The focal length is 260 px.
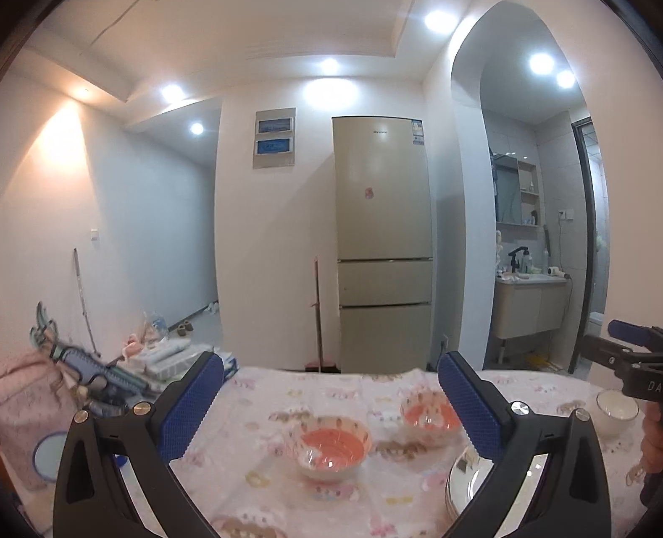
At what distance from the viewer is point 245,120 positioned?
174.5 cm

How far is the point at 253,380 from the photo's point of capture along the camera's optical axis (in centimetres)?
56.5

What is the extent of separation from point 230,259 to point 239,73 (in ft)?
5.038

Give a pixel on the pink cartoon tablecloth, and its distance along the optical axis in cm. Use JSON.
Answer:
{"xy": [265, 415], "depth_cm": 43.5}

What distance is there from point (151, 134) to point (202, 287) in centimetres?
238.8

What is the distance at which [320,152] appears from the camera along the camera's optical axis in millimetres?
1770

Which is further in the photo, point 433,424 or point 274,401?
point 274,401

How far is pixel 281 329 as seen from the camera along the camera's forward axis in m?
1.882

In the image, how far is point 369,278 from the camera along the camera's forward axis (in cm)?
135.1

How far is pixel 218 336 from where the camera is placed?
281.4cm

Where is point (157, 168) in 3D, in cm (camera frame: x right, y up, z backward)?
(-212.9, 126.1, -246.3)

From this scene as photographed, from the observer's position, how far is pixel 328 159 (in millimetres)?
1774

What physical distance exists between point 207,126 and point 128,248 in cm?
156.0

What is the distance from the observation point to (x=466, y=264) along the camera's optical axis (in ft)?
4.626

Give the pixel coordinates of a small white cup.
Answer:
(618, 411)

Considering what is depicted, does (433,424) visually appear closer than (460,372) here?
No

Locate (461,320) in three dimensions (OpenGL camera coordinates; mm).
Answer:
(818, -317, -1448)

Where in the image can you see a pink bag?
[25, 411]

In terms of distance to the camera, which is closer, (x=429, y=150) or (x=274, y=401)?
(x=274, y=401)

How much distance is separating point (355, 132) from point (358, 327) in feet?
3.513
